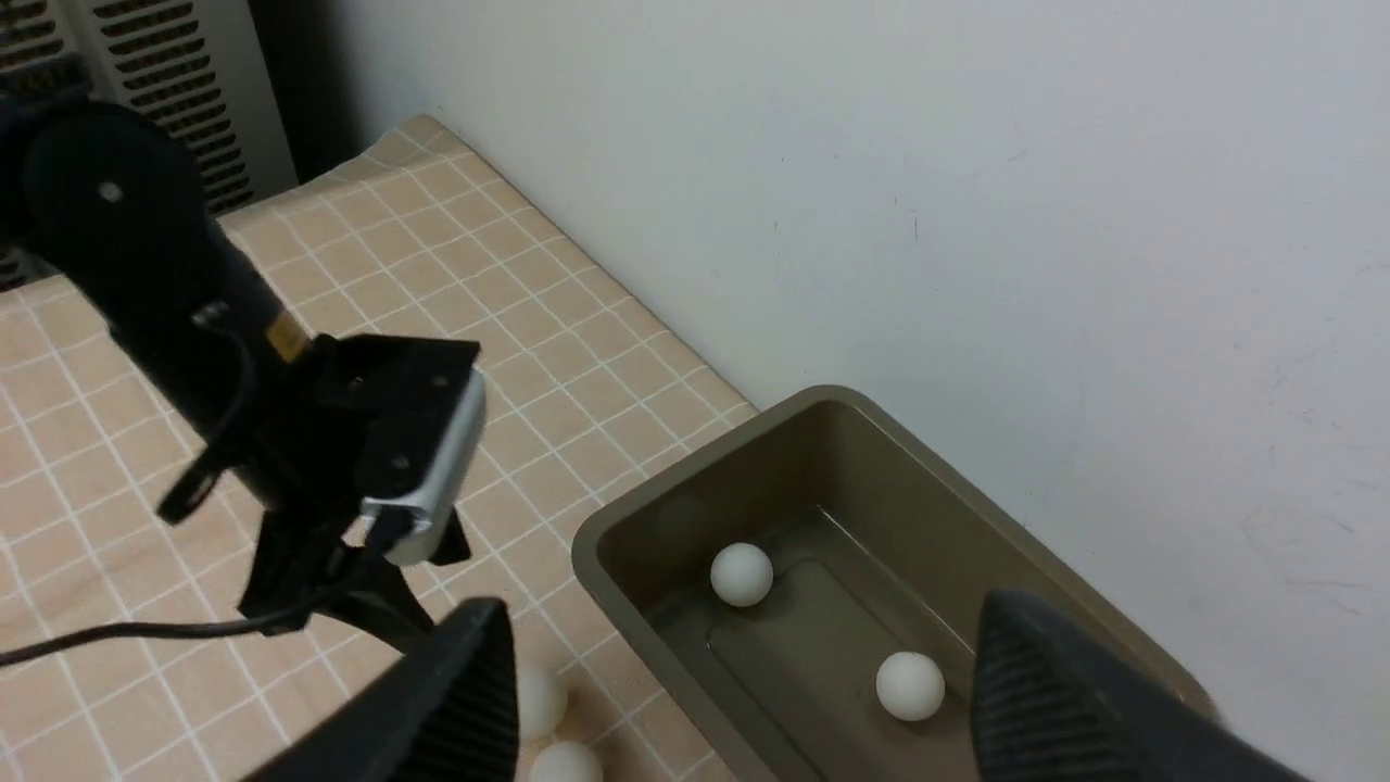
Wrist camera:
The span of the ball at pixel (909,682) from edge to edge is four centimetres.
